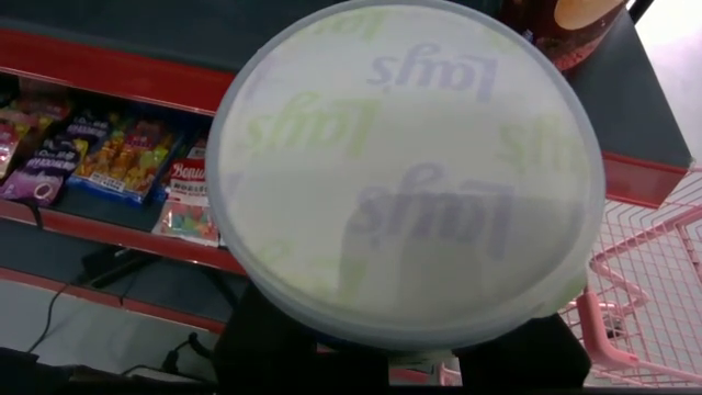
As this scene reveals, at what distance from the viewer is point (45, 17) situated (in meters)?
0.336

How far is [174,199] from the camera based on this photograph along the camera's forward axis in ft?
2.226

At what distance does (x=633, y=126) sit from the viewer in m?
0.306

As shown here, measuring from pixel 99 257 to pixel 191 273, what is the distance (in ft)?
0.831

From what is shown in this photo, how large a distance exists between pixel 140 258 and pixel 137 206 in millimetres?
412

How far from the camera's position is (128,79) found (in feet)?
1.060

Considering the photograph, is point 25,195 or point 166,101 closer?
point 166,101

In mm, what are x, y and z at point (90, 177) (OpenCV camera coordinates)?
(-495, -40, 690)

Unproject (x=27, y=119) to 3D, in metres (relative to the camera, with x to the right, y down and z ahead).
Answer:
(-0.667, -0.165, 0.750)

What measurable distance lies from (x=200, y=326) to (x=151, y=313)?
0.140 metres

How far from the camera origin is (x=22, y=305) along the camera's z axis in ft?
3.489

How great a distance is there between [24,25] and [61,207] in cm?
46.9

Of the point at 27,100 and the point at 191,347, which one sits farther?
the point at 191,347

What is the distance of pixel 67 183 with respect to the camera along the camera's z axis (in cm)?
69.8

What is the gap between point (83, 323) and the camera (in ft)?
3.449

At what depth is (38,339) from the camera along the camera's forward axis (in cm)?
102.8

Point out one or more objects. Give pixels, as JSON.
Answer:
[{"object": "chip can", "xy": [406, 175]}]

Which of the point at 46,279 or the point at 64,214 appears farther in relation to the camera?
the point at 46,279
